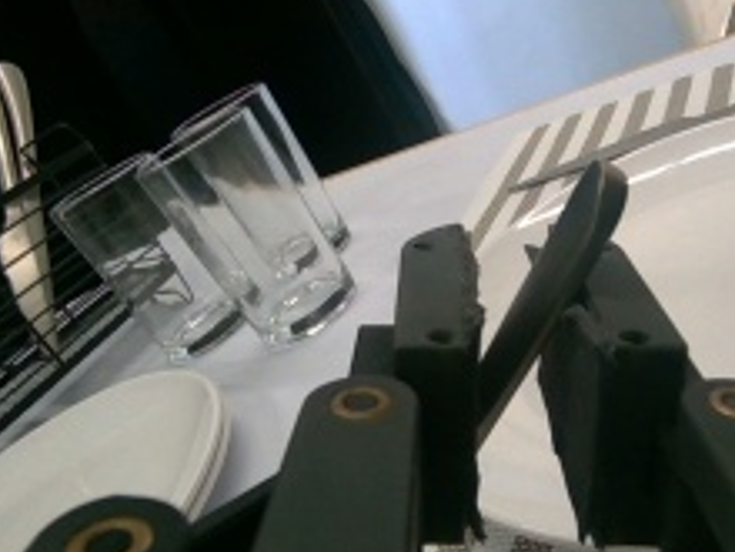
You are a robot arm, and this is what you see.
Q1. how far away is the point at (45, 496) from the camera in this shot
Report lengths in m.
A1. 0.368 m.

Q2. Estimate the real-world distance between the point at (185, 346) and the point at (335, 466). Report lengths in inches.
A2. 14.8 in.

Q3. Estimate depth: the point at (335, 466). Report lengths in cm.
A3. 6.5 cm.

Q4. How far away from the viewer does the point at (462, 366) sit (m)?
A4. 0.080 m.

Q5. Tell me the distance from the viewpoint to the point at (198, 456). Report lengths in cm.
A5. 27.8 cm.

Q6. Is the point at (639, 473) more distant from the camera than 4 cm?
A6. Yes.

